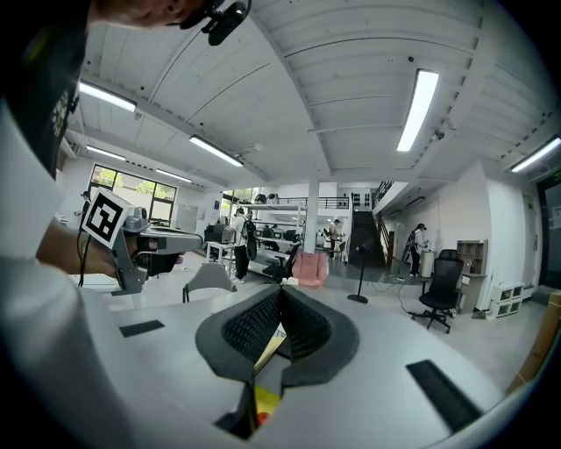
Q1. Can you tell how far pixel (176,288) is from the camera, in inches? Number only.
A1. 78.2

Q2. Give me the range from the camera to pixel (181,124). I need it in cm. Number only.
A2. 170.7

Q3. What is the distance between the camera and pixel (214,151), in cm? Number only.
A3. 214.3

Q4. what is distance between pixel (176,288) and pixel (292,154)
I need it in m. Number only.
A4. 3.608

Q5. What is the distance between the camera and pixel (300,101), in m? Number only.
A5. 1.223

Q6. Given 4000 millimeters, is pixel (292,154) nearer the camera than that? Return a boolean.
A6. True

